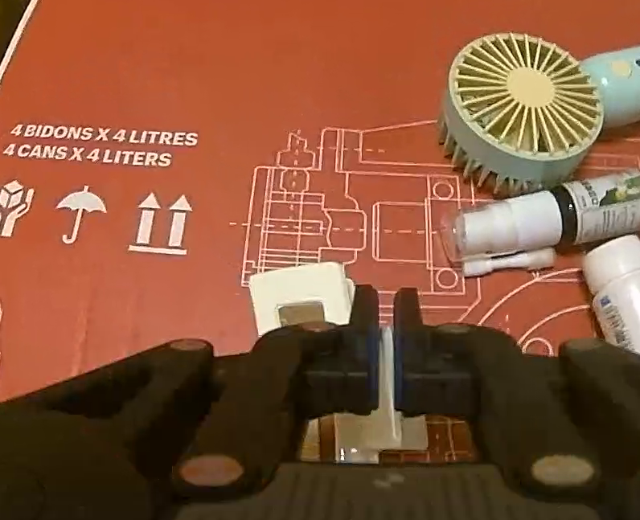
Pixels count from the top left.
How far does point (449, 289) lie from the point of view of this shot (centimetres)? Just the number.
21.6
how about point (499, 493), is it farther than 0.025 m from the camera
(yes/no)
yes
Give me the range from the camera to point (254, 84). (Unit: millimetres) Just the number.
252
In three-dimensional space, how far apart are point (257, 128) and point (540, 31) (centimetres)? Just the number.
14.6
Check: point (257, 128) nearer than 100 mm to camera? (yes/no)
no
